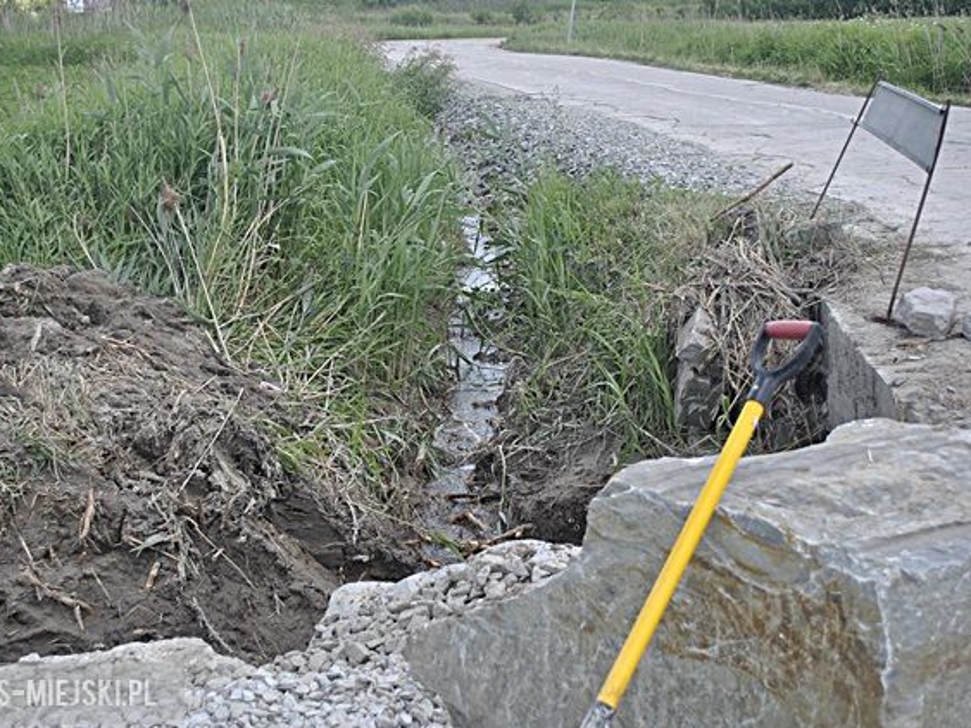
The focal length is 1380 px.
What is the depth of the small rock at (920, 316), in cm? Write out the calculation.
Opposite edges: (893, 312), (955, 312)
Actual span ≈ 23.5 cm
Span in pixels = 955 - 893 = 62 px
Distance from the camera = focal length · actual span / span in pixels = 1380 · 23.5 / 62 = 523.1 cm
